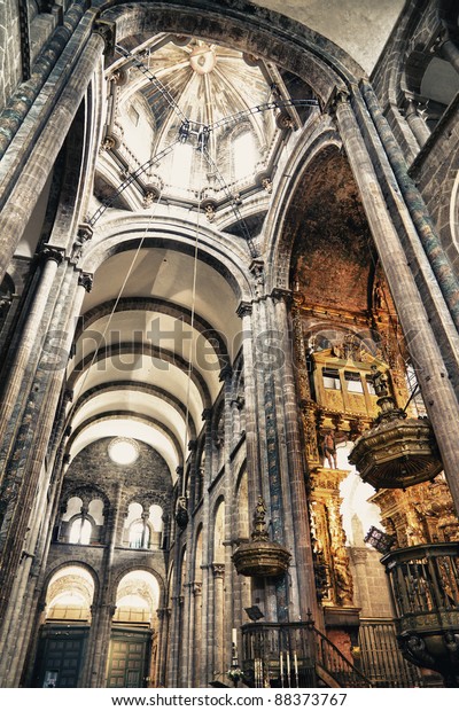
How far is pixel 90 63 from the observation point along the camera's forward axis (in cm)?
726

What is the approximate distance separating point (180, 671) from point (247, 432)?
1103 cm

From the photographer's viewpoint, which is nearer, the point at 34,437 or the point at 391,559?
the point at 391,559

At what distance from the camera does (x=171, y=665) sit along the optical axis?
17719 mm

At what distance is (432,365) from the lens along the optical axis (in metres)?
5.50

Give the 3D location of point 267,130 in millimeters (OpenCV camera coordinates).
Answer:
(1222, -7170, 15484)

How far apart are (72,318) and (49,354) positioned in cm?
146

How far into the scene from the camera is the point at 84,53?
7.25 m

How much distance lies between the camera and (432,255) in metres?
6.23

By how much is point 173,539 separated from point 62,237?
16805 mm

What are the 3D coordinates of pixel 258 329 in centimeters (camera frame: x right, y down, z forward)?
(75, -67, 1255)

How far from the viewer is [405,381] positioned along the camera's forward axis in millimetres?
12883

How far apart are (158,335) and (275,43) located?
11.1 m

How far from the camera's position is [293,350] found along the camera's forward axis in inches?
476

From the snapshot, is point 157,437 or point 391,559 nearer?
point 391,559

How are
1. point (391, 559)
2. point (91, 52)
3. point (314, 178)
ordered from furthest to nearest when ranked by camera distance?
point (314, 178), point (91, 52), point (391, 559)

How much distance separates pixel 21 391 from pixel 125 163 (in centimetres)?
826

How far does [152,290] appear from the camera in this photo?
1670 centimetres

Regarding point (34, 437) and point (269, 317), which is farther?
point (269, 317)

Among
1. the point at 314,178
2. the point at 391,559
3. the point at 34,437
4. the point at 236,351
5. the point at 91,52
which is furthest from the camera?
the point at 236,351

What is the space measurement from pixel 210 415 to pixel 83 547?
33.6 feet

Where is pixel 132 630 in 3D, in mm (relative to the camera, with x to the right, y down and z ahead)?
(-4614, 13078, 23172)

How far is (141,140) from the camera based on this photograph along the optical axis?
15.9m
